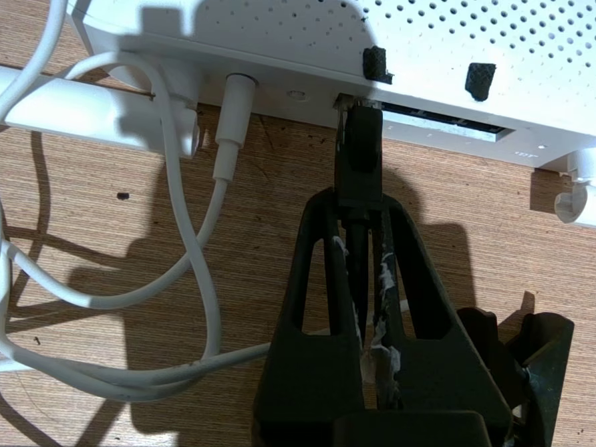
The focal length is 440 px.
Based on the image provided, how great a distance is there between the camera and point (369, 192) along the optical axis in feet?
0.362

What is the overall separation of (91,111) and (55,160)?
0.029m

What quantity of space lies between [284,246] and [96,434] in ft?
0.266

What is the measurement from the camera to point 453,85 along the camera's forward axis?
4.75 inches

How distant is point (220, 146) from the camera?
12.1cm

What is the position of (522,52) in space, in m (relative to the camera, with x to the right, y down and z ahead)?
(0.066, -0.050, 0.124)

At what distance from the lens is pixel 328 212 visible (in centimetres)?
11.2

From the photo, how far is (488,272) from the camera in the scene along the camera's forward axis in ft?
0.499

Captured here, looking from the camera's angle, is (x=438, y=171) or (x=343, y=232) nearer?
(x=343, y=232)

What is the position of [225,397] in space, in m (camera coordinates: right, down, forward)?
(-0.023, 0.055, 0.137)

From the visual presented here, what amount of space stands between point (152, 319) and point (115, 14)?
3.48 inches

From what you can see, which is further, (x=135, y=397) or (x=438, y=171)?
(x=438, y=171)

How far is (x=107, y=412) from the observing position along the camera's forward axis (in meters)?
0.133

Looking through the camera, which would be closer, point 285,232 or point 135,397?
point 135,397

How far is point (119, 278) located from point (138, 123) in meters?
0.049

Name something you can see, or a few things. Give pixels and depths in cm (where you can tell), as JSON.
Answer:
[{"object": "ethernet cable", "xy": [344, 105]}, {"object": "router", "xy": [557, 46], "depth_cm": 12.5}]

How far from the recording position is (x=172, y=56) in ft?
0.399

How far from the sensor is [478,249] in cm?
15.3
